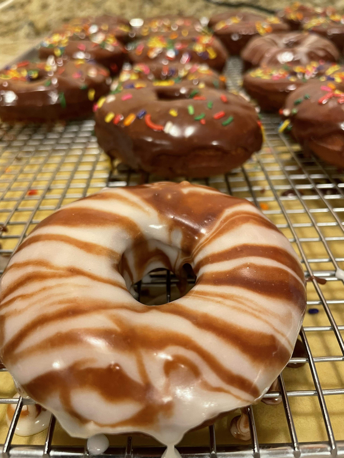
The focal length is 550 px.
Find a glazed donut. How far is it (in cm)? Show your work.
Pixel: (178, 129)
Endpoints: (96, 123), (261, 136)
Size in the image = sqrt((261 - 96)**2 + (136 - 123)**2) = 166 px
Real size ~ 7.8 cm
Distance from the camera = focal length * real size / size in the image = 550 * 7.8 / 166 = 25.8 cm
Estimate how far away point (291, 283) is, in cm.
17.5
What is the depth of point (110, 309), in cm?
16.3
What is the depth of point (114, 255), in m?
0.180
